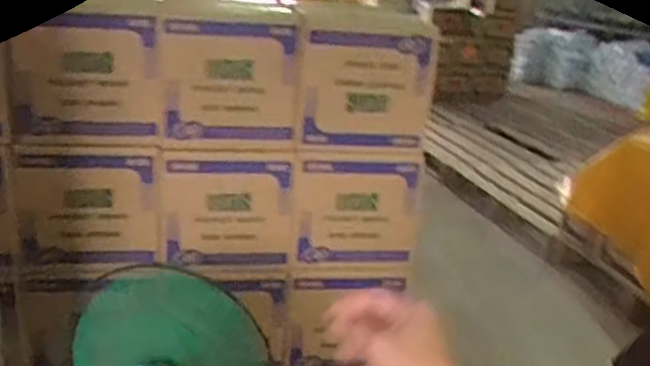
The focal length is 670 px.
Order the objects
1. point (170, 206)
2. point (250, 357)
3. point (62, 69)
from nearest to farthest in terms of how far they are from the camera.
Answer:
1. point (250, 357)
2. point (62, 69)
3. point (170, 206)

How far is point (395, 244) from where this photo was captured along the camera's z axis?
1584 mm

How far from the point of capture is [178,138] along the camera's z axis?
141.8 cm

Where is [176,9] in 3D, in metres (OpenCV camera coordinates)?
(-0.306, -0.357, 1.380)

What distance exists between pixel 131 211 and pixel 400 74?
0.648 meters

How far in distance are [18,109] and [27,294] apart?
40.9 centimetres

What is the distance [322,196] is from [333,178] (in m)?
0.046

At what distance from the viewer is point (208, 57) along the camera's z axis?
4.536ft

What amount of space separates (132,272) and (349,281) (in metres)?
0.520

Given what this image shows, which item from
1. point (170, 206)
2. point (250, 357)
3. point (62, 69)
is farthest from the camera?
point (170, 206)

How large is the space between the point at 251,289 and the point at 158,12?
64.4 cm

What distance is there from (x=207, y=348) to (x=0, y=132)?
609mm

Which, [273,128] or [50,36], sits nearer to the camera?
[50,36]

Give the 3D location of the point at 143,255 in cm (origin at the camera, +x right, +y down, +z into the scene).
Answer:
(-40.1, 16.1, 148.0)

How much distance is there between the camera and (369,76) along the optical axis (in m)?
1.420

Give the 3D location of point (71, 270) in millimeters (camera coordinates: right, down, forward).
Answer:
(-557, 193, 1476)

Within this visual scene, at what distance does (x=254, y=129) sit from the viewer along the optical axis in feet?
4.638

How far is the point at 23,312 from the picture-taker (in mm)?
1467

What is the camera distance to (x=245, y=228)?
1.511 meters

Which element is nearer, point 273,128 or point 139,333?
point 139,333

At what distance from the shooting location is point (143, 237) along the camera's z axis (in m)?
1.472

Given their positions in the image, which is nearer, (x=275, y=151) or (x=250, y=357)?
(x=250, y=357)

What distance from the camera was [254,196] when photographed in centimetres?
147.4
